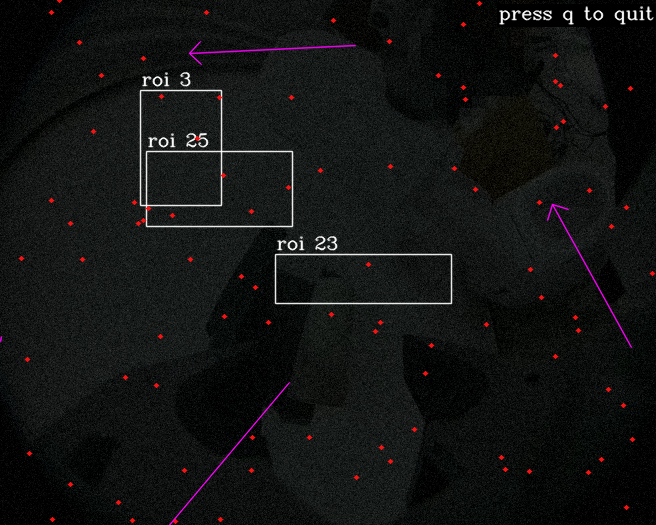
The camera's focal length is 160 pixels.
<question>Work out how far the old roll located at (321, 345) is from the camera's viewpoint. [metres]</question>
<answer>0.116</answer>
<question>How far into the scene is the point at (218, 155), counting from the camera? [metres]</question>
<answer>0.271</answer>
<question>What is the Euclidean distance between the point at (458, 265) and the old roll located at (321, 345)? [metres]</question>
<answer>0.520</answer>
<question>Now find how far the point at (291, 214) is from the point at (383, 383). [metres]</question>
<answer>0.335</answer>
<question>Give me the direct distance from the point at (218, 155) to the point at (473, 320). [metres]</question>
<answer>0.831</answer>
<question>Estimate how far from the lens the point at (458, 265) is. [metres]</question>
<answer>0.414</answer>
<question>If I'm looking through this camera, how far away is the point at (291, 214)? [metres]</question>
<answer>0.282</answer>
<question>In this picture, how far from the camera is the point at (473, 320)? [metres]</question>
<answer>0.374</answer>
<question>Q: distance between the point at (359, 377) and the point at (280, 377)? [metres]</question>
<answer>0.117</answer>
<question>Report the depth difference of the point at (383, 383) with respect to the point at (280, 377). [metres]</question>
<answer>0.052</answer>
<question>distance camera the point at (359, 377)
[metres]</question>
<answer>0.201</answer>
